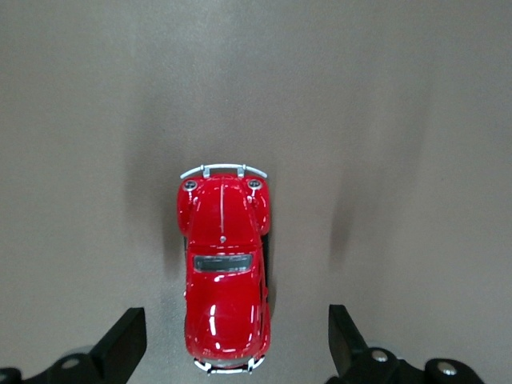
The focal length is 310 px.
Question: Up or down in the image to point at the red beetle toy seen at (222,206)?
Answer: Up.

